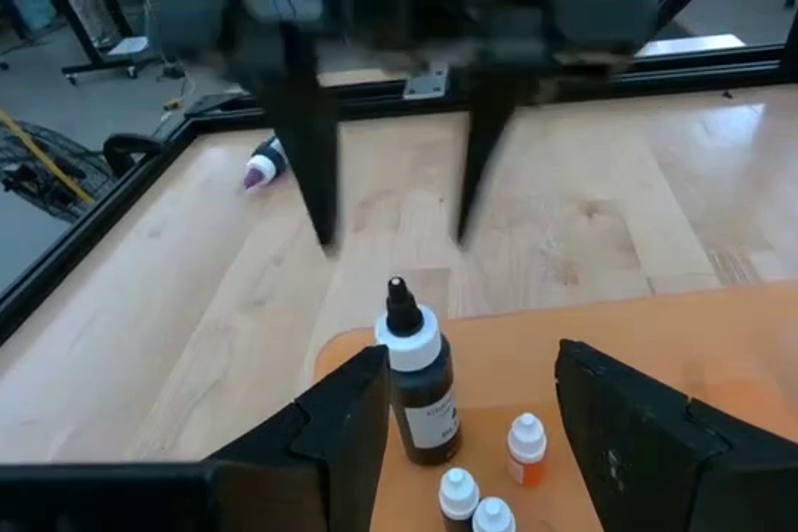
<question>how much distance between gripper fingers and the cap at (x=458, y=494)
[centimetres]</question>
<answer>About 12.0 centimetres</answer>
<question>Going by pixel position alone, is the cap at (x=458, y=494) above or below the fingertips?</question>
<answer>Below</answer>
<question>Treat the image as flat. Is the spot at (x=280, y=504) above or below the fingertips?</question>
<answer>Below</answer>
